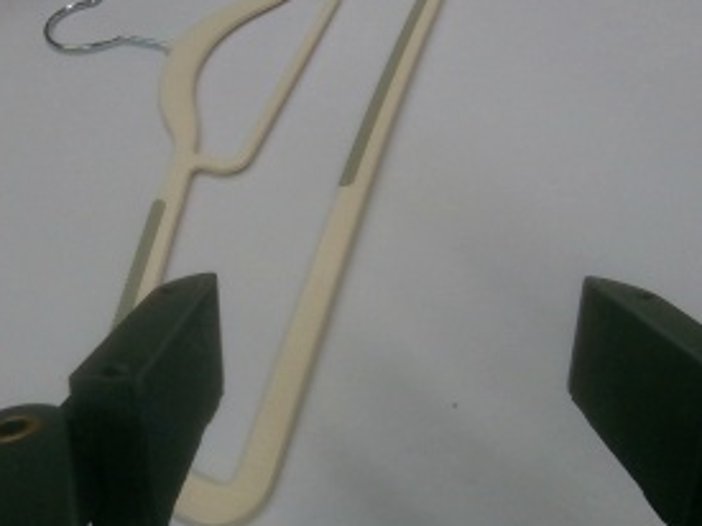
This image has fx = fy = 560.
Between the point at column 169, row 52 and the point at column 197, row 422, the one closer to the camera is the point at column 197, row 422.
Out of the point at column 504, row 180 and the point at column 325, row 348, the one further from the camera is the point at column 504, row 180.
In the comparison between the point at column 608, row 218 and the point at column 330, row 514, the closer to the camera is the point at column 330, row 514.
